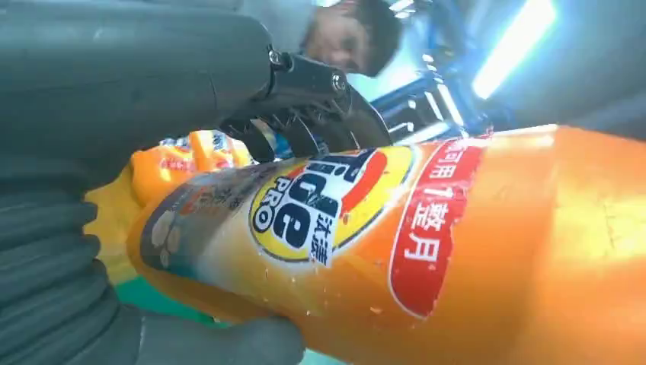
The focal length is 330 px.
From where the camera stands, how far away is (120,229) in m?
0.38

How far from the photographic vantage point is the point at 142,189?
0.41 meters

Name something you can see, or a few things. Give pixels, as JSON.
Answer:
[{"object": "bottle", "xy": [426, 243]}]
